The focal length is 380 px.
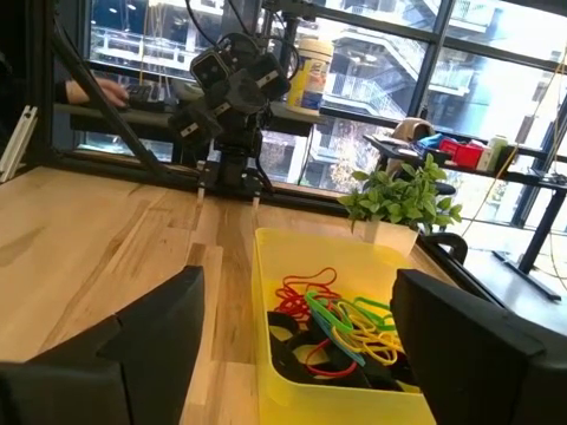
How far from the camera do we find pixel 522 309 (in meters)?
2.50

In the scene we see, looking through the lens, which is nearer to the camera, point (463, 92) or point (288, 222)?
point (288, 222)

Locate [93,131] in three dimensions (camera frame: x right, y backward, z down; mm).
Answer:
(-509, -1000, -217)

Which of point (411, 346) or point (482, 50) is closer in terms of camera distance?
point (411, 346)

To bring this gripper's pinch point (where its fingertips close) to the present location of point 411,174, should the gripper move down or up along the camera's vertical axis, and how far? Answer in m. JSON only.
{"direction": "up", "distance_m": 0.077}

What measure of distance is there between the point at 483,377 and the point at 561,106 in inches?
180.02

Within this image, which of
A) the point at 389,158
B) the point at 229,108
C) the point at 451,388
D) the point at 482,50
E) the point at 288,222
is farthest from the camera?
the point at 482,50

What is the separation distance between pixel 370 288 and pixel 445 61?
3656 millimetres

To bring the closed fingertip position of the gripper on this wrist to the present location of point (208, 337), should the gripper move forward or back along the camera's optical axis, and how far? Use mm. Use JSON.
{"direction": "forward", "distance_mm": 248}

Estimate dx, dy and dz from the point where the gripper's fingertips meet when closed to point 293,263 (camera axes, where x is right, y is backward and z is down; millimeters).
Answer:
(7, -375, 46)

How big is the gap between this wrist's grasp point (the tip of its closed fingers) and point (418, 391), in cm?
29.4

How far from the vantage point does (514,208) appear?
3737 mm

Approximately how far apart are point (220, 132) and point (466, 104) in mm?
3688

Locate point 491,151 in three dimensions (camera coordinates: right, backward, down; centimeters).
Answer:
(131.1, -246.8, -38.4)

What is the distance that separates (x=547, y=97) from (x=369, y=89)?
1.69 metres

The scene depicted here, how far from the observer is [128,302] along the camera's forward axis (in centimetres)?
37.8

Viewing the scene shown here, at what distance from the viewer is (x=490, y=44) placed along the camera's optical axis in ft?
11.65

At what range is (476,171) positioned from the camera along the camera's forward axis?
2.48 m

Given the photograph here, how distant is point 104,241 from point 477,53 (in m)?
3.95

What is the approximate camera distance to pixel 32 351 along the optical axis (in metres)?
0.29

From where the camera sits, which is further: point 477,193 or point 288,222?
point 477,193

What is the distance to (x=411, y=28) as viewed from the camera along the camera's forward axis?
345.1 centimetres

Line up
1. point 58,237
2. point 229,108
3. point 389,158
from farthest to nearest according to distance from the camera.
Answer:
1. point 389,158
2. point 229,108
3. point 58,237

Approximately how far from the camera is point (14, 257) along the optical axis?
1.329 ft

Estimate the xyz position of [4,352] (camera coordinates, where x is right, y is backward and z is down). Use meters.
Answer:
(-0.217, -0.284, 0.109)

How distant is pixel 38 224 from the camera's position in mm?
489

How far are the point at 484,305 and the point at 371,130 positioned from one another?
3.62 meters
